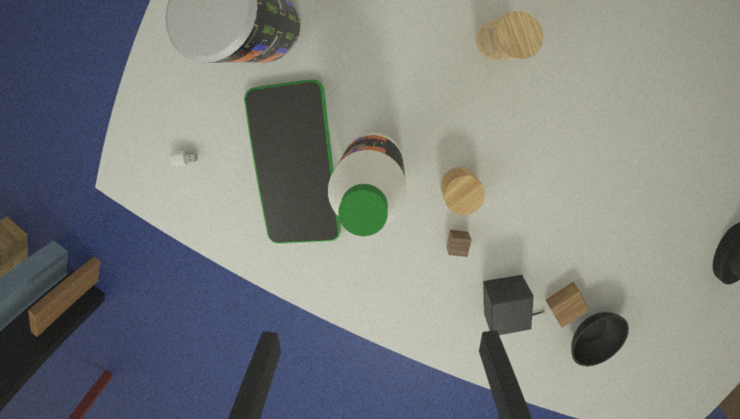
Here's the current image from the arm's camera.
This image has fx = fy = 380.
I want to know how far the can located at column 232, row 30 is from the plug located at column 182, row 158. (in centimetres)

Taking depth into account, the can located at column 232, row 30 and the plug located at column 182, row 158 are 18.9 centimetres apart.

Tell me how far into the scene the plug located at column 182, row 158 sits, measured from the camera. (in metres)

Relative to the camera, the plug located at column 182, row 158 sits at a depth of 0.346 metres.

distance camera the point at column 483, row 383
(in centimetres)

From the viewpoint of this photo, the point at column 483, row 383 is 44.7 centimetres away.

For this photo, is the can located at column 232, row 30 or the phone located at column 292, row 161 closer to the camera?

Comparing how far the can located at column 232, row 30 and the phone located at column 292, row 161 are from the camera, the nearer is the can.

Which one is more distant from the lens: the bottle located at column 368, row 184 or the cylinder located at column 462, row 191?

Between the cylinder located at column 462, row 191 and the bottle located at column 368, row 184, the one that lies farther from the camera is the cylinder.

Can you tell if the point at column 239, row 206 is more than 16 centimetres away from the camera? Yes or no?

yes

